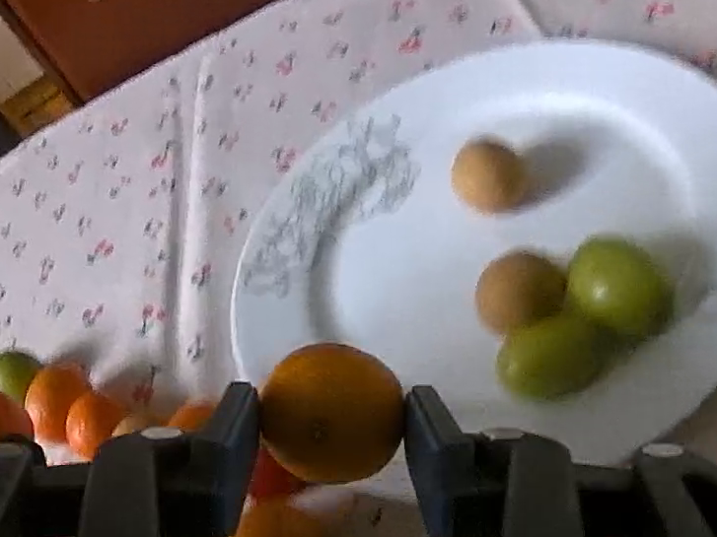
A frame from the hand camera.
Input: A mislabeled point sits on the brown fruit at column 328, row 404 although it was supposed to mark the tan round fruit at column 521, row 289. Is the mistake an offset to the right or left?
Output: Left.
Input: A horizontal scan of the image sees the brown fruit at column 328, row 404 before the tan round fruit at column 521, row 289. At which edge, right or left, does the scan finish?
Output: Right.
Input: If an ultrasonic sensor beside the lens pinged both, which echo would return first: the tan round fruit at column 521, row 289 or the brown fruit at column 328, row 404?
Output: The brown fruit.
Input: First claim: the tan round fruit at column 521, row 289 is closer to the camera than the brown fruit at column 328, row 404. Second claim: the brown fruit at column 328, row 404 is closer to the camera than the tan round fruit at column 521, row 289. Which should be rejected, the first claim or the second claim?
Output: The first claim.
